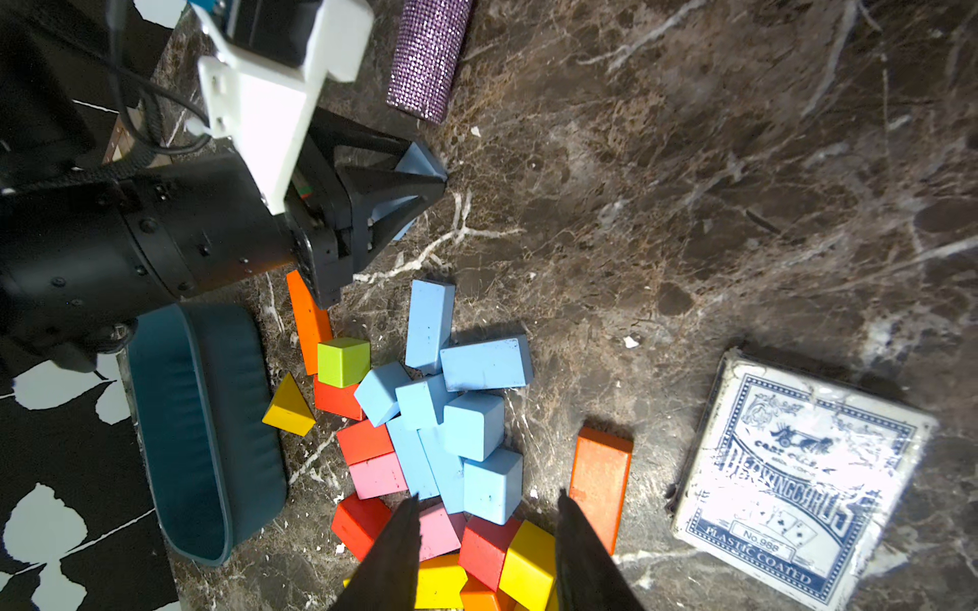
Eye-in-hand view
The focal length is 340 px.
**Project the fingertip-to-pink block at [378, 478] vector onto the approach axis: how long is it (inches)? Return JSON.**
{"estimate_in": 5.2}

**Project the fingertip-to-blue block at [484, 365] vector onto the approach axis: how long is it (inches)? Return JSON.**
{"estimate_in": 4.8}

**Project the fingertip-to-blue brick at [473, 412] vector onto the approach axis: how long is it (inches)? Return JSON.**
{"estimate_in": 4.0}

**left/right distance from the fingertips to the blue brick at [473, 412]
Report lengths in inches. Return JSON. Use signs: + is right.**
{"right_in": -0.3}

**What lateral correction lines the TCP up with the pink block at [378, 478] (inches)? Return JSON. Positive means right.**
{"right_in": -3.5}

